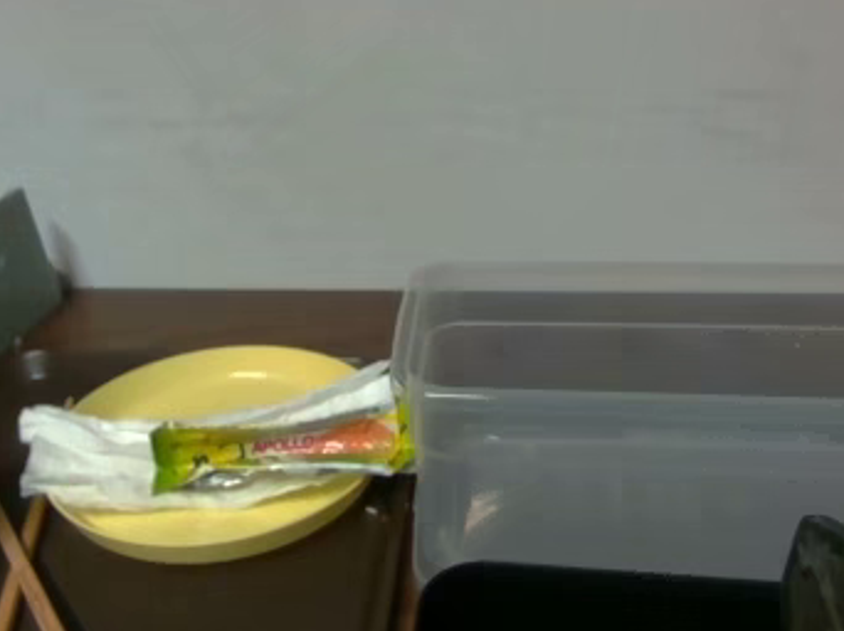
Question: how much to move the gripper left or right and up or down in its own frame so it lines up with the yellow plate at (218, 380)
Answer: left 4.0 in; down 7.4 in

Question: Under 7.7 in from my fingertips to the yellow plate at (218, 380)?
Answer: no

